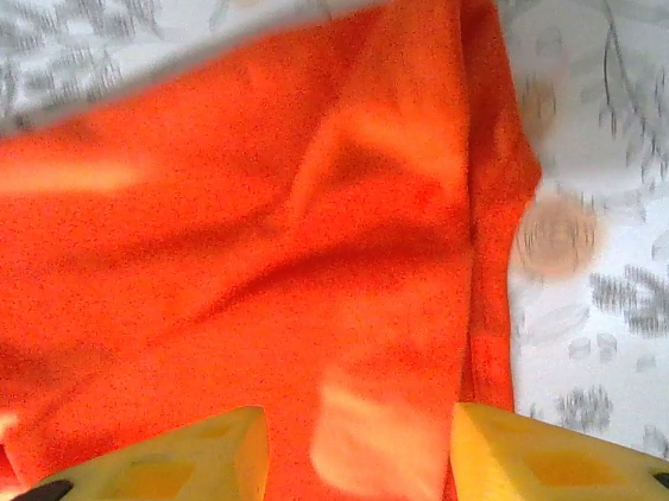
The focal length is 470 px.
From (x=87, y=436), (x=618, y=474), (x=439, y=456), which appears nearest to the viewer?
(x=618, y=474)

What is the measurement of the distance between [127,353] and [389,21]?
0.472 feet

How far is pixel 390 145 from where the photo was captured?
0.434 ft

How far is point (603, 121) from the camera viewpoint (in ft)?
0.43

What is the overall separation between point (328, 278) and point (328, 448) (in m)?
0.07

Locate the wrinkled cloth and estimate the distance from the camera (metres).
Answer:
(266,240), 0.149 metres

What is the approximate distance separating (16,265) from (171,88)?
91 mm

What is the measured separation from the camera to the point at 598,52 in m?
0.13

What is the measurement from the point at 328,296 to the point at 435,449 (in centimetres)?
6.4

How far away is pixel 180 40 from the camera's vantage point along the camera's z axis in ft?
0.49

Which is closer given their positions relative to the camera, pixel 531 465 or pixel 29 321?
pixel 531 465

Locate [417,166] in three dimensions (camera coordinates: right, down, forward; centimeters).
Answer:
(2.4, -2.4, 13.4)

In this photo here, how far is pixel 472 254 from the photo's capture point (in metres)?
0.14

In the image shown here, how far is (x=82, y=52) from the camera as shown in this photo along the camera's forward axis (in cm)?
15.7

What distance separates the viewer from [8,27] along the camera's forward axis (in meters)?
0.16

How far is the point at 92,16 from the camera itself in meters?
0.15

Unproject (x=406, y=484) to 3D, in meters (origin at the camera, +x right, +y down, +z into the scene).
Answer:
(0.026, 0.083, 0.162)

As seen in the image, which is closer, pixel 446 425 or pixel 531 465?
pixel 531 465
